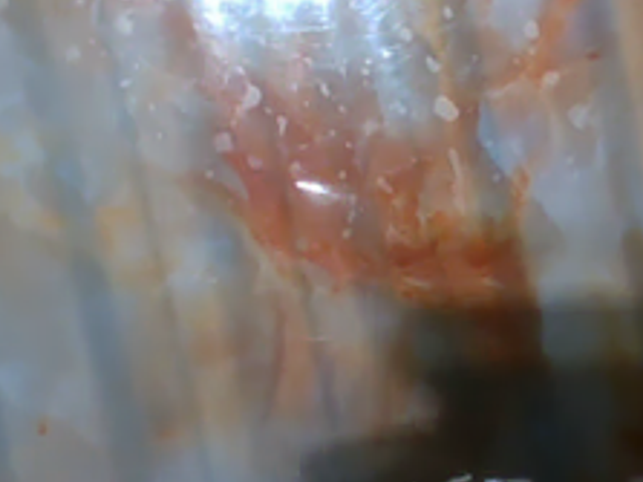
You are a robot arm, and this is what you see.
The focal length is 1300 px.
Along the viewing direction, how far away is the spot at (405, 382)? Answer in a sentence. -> That's 43.8 cm.
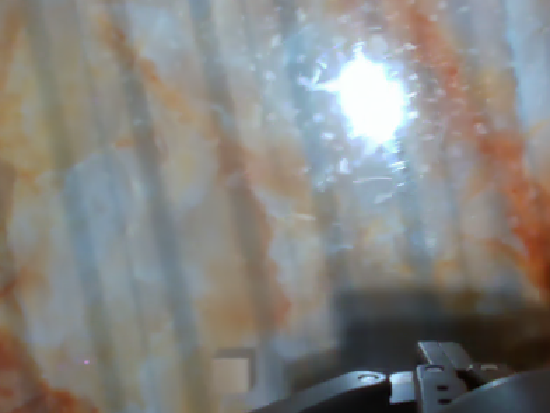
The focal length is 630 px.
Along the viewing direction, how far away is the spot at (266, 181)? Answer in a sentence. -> That's 34.9 cm.
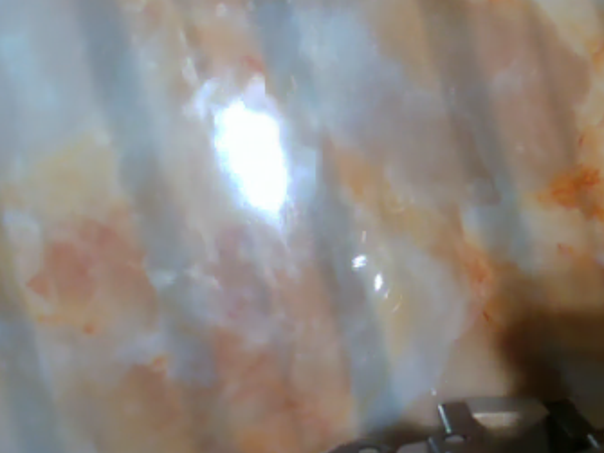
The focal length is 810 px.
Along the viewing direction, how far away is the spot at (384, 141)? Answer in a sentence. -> That's 22.0 cm.
